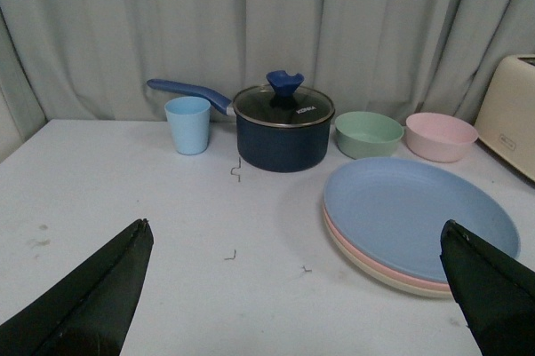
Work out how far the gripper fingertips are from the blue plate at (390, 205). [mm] about 432 millimeters
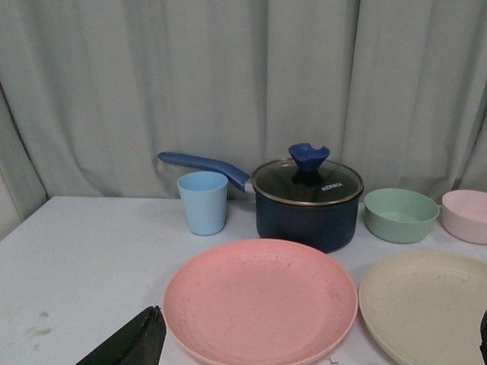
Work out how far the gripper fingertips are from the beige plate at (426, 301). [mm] about 425 millimeters
